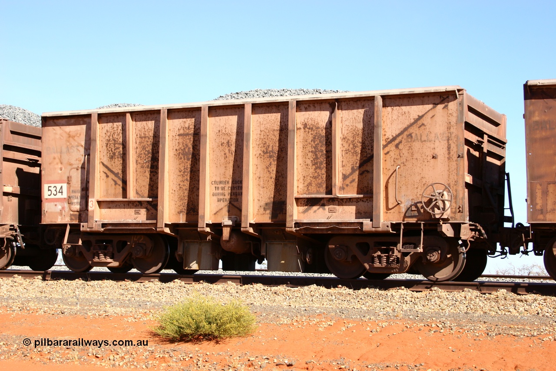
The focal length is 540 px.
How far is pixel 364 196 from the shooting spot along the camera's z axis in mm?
9891

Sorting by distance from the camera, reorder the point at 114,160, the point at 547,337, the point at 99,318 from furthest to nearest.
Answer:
the point at 114,160, the point at 99,318, the point at 547,337

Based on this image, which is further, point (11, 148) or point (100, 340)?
point (11, 148)

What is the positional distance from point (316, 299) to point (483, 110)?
5.02 meters

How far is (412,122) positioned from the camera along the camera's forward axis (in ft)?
31.9

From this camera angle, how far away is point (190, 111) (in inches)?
440

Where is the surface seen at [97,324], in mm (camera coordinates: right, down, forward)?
(-2405, 1846, 7160)

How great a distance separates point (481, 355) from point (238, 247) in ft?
20.4

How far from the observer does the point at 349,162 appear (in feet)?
33.1

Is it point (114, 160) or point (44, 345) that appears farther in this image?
point (114, 160)

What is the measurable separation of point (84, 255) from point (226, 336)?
21.4 feet

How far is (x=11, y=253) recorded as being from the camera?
1280 centimetres

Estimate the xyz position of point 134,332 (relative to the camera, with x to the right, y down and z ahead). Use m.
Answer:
(-1.80, 1.83, 6.72)

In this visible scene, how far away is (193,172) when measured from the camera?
36.5 feet

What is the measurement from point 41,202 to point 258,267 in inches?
446

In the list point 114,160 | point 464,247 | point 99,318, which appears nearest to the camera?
point 99,318

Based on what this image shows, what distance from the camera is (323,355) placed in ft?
18.4

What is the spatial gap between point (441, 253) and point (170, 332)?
5454mm

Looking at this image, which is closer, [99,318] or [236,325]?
[236,325]

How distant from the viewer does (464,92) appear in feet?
30.8

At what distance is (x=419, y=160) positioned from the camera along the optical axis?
31.6 feet

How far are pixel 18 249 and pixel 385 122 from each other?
30.7ft

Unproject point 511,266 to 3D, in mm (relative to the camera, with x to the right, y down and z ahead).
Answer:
(10284, 3578, 23672)
